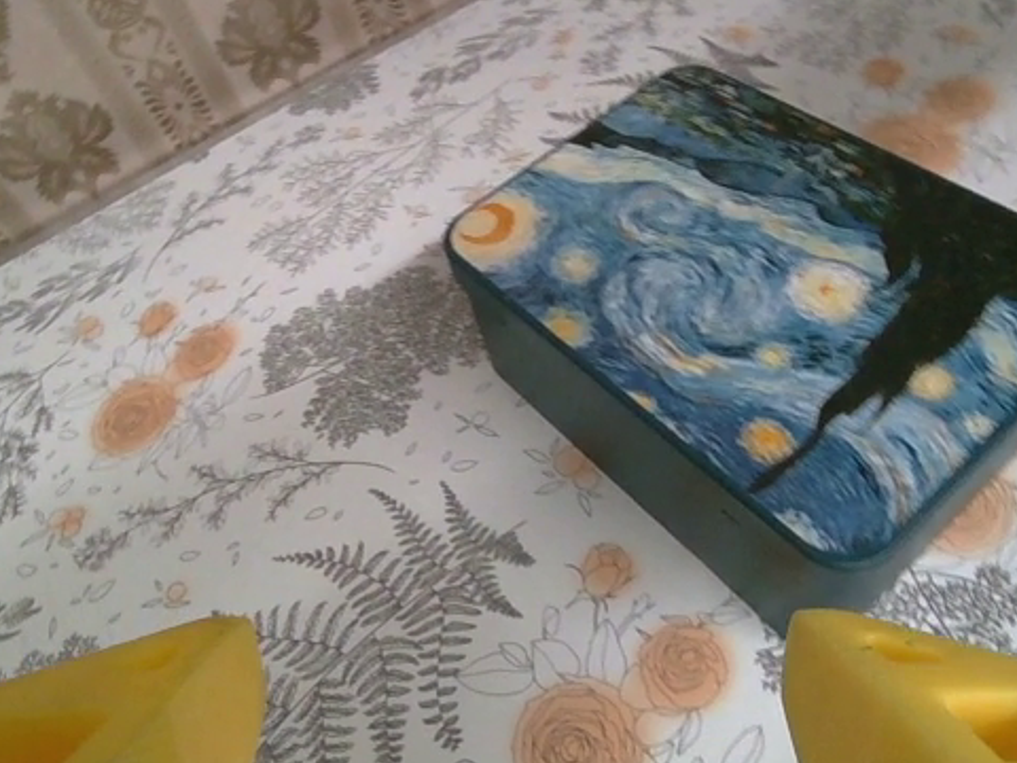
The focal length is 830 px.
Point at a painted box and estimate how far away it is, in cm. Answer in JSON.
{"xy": [784, 340], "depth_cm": 24.0}
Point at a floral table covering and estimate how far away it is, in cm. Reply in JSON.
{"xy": [136, 261], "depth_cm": 43.5}
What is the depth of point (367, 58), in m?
0.530
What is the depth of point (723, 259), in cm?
26.1
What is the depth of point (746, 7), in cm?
46.6
